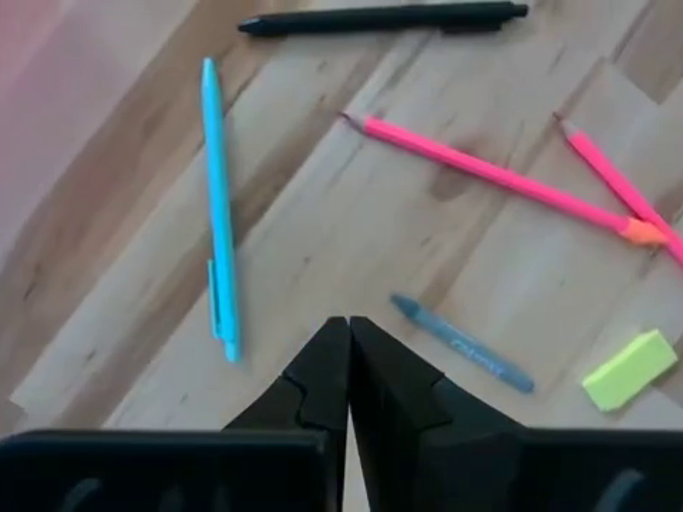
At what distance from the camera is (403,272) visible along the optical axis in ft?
0.781

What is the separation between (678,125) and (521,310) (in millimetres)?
132

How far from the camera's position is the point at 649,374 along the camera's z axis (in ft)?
0.839

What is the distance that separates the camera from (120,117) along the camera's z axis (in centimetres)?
21.6

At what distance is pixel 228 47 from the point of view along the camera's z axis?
8.75 inches

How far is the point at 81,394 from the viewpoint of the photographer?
21.6cm

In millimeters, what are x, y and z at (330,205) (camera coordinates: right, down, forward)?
(-6, -25, 232)

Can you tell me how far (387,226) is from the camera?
23.6cm

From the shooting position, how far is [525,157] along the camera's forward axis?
246mm

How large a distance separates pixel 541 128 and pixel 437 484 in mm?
232

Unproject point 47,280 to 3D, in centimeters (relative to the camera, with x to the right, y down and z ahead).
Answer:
(-14.2, 1.2, 21.3)

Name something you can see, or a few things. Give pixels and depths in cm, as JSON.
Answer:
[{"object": "crayon", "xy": [466, 346], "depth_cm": 24.0}, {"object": "blue pen", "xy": [218, 206], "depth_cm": 22.1}, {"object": "yellow eraser", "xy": [631, 369], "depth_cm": 25.5}]

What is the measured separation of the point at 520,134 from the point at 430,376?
20.4 centimetres

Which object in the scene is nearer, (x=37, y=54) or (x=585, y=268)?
(x=37, y=54)

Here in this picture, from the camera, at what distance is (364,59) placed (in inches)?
9.15

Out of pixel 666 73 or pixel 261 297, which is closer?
pixel 261 297

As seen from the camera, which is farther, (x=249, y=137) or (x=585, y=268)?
(x=585, y=268)

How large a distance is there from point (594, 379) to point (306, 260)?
0.548ft
